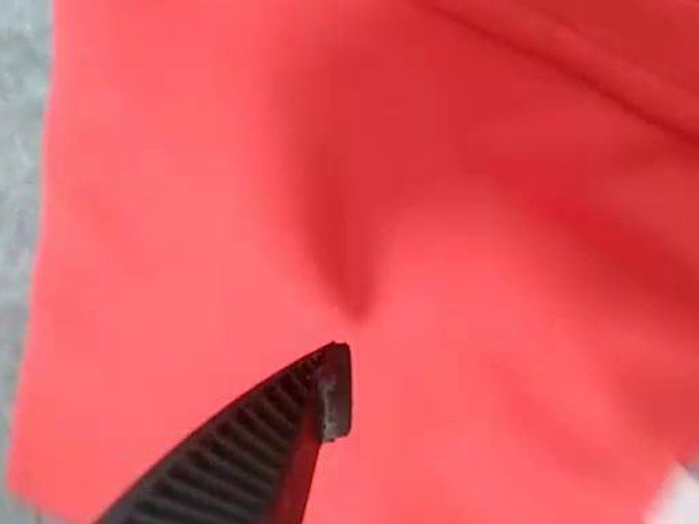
The distance from the camera to the point at (498, 409) is 0.148 m.
A string stretched from the point at (196, 315) to the point at (646, 330) would measure 0.107 m.
The point at (610, 53) has a depth from the camera of 0.121 m.
